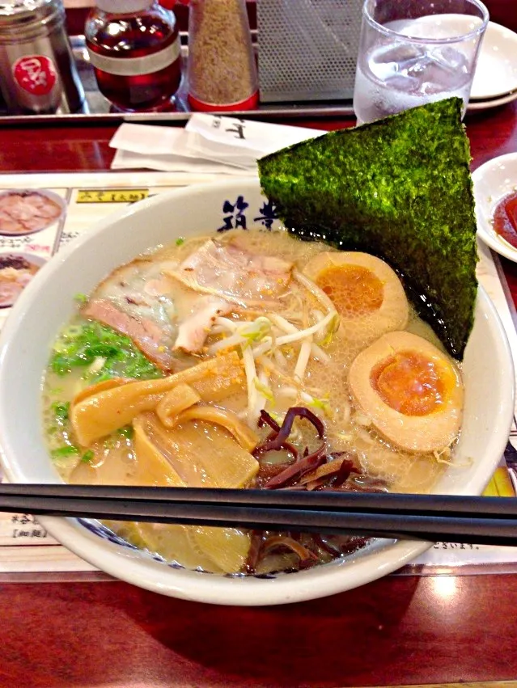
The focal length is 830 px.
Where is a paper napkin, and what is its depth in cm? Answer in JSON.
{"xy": [203, 144], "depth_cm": 45.9}
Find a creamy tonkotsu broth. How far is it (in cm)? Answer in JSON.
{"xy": [251, 388], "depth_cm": 33.7}
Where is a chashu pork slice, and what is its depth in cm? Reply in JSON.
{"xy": [235, 275], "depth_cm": 37.7}
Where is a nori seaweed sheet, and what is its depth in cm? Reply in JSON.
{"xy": [391, 204], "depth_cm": 35.5}
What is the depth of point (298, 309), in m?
0.367
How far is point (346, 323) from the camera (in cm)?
36.0
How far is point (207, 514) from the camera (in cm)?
26.4
